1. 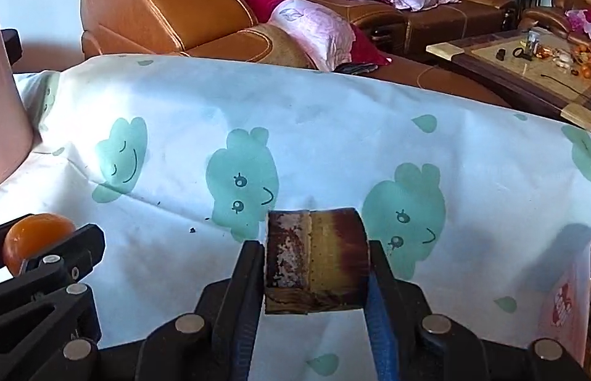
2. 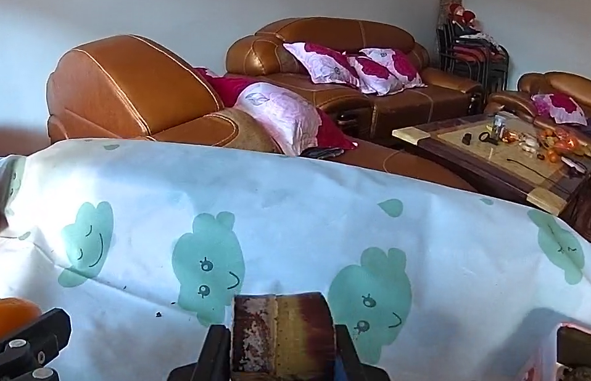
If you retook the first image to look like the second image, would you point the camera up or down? up
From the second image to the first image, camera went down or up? down
